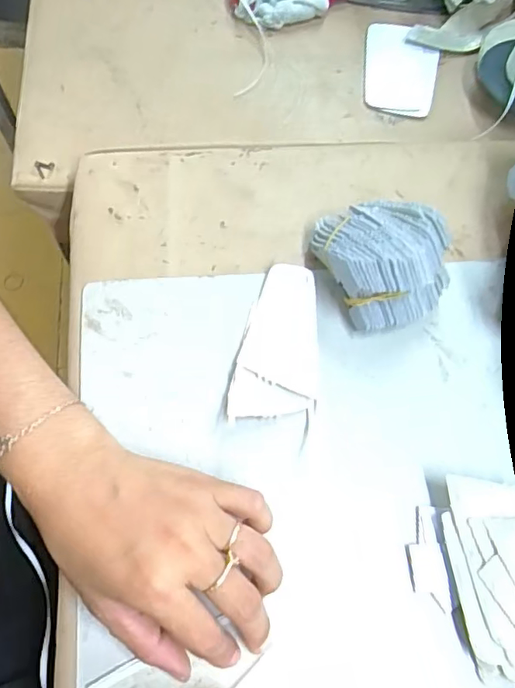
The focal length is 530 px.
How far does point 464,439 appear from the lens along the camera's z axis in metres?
0.34

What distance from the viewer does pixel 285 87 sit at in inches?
18.94

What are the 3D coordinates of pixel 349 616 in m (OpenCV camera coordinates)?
(0.051, 0.151, 0.297)

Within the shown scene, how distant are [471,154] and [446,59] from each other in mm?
145

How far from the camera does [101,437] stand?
0.942ft

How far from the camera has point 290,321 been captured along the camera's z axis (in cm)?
35.5

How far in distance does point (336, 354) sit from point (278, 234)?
9.9 centimetres

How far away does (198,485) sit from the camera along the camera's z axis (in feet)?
0.92

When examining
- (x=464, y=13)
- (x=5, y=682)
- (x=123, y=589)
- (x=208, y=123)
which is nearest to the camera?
(x=123, y=589)

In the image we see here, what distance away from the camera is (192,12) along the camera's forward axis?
496mm

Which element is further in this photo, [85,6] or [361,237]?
[85,6]

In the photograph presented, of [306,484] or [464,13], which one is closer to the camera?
[306,484]

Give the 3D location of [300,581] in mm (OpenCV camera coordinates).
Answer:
(24, 134, 302)

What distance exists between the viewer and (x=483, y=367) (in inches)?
13.92

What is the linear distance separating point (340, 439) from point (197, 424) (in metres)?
0.09

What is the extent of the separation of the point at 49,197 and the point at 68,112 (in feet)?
0.26

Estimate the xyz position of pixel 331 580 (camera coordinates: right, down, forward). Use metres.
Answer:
(0.042, 0.134, 0.303)

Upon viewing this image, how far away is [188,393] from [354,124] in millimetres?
284

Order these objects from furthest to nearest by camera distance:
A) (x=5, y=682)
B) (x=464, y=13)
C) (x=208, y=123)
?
(x=464, y=13)
(x=208, y=123)
(x=5, y=682)

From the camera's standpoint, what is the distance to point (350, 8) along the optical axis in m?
0.52

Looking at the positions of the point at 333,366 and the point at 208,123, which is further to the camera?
the point at 208,123

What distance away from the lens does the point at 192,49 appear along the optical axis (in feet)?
1.58

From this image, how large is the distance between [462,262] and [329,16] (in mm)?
294
